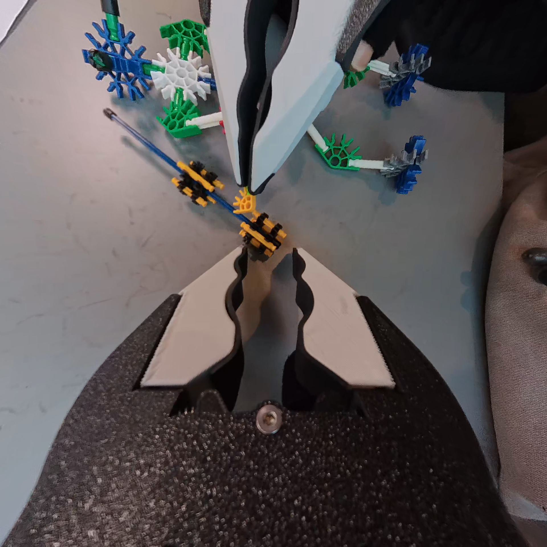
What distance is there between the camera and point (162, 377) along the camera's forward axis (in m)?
0.064

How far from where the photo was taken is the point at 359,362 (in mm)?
69

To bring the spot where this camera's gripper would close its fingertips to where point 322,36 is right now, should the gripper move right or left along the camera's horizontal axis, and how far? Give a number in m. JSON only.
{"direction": "right", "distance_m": 0.018}

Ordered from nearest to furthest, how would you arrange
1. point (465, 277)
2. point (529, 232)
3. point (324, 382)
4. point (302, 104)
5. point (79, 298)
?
point (324, 382) < point (302, 104) < point (79, 298) < point (529, 232) < point (465, 277)

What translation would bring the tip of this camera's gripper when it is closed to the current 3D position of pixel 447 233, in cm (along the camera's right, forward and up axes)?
(14.2, 3.5, 1.8)

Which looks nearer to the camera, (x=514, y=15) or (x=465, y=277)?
(x=465, y=277)

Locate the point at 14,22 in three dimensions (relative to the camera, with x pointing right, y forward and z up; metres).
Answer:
(-0.178, 0.158, 0.172)

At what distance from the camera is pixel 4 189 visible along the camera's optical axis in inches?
5.43

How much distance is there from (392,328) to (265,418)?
53mm

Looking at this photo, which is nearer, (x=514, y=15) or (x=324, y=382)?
(x=324, y=382)

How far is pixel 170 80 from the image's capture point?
0.494 ft

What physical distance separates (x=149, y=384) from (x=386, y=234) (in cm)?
17.8

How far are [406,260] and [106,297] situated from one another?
0.207 meters

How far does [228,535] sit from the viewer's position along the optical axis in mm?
37

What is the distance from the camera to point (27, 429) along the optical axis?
11.9 centimetres

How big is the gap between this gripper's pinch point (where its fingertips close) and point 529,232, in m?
0.174

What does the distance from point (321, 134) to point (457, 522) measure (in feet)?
0.697

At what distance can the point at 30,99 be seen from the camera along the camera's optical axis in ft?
0.493

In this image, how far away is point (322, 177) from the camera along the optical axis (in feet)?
0.583

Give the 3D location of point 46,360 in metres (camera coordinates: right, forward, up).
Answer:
(-0.124, 0.126, -0.048)

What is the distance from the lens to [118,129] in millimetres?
157

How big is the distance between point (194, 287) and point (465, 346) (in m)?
0.198

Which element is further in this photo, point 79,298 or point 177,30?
point 177,30

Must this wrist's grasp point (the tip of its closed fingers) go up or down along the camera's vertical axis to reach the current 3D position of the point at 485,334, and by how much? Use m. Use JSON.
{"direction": "down", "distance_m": 0.061}

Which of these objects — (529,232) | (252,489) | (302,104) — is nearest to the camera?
(252,489)

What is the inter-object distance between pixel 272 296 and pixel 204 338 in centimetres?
8.1

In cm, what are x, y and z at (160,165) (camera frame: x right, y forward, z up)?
(-7.8, 15.8, 7.4)
